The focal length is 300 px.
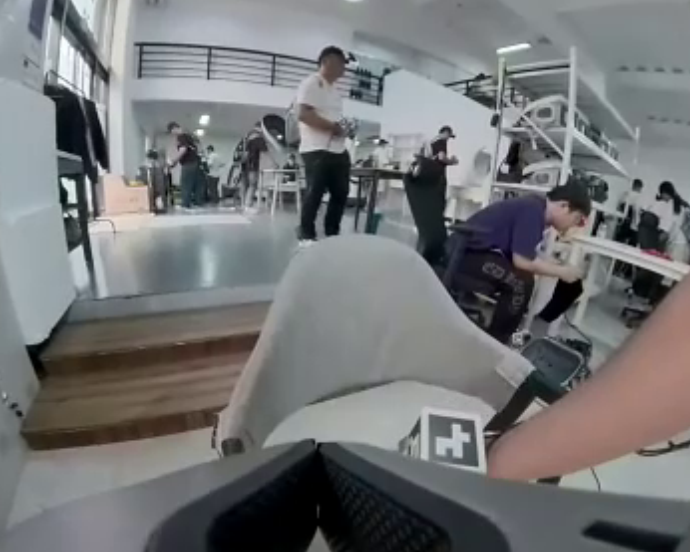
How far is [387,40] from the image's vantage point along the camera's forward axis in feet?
20.111

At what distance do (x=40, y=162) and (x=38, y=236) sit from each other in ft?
1.084

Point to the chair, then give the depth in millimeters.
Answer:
[355, 321], 503 millimeters

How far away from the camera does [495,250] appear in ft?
5.080

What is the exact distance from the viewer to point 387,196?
21.001 feet

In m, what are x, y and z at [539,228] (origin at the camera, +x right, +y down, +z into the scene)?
(1.034, -0.262, 1.481)

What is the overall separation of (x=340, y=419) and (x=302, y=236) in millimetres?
1973

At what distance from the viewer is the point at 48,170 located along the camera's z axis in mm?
935

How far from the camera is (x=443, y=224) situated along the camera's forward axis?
1.843m

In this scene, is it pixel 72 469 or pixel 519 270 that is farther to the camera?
pixel 519 270

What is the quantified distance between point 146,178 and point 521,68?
5595mm

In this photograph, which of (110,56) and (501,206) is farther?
(110,56)

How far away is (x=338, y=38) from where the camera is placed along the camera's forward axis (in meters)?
5.931

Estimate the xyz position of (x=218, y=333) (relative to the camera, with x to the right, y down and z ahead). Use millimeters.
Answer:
(-570, 260, 1262)

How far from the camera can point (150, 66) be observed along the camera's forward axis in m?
4.642

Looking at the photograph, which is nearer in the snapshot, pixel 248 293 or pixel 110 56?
pixel 248 293

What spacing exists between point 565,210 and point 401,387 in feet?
4.088

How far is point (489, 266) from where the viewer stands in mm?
1543
